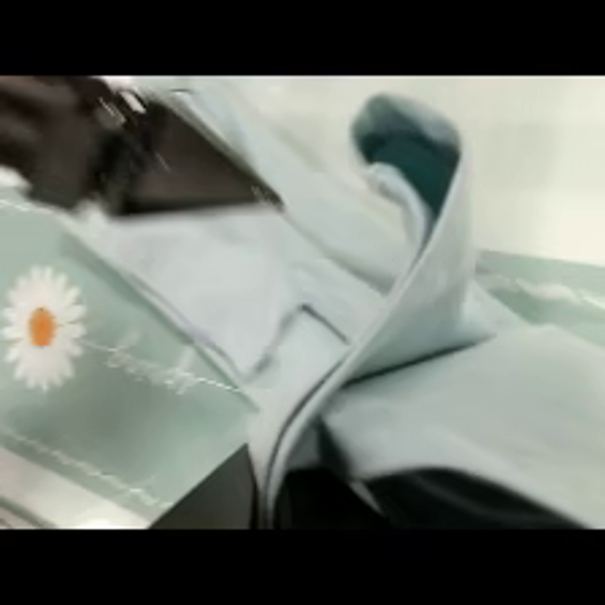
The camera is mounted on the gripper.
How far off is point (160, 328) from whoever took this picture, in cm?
Approximately 54.3 cm.
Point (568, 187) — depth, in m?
About 0.384 m.
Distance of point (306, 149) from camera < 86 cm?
Yes
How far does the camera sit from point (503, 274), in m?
0.399 m or so.
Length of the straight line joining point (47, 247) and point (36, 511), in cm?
About 26.4 cm apart.
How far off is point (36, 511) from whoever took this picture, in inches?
24.2 in, roughly.
